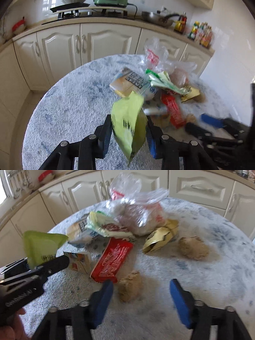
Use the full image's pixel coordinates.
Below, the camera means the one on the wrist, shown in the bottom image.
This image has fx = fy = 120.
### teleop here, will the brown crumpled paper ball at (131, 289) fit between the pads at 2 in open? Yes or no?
Yes

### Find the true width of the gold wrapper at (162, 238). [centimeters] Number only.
2.4

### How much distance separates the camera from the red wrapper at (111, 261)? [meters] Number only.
0.149

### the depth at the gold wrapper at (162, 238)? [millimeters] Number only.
127

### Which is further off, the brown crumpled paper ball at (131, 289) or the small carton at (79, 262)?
small carton

